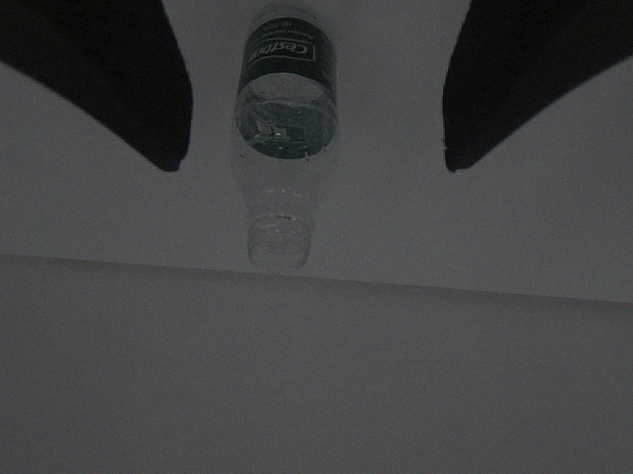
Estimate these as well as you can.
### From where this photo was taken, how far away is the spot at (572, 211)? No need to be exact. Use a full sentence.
Measured from the camera, the spot at (572, 211) is 46 cm away.

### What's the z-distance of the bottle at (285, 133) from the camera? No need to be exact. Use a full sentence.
Looking through the camera, the bottle at (285, 133) is about 24 cm away.

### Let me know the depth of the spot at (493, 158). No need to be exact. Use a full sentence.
The spot at (493, 158) has a depth from the camera of 41 cm.

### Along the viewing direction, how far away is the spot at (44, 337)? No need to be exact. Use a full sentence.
From the lens, the spot at (44, 337) is about 48 cm away.

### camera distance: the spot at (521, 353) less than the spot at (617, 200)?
nope

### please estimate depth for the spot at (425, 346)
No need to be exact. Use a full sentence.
From where the picture was taken, the spot at (425, 346) is about 53 cm away.

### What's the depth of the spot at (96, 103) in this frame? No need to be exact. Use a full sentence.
The spot at (96, 103) appears at a camera distance of 9 cm.

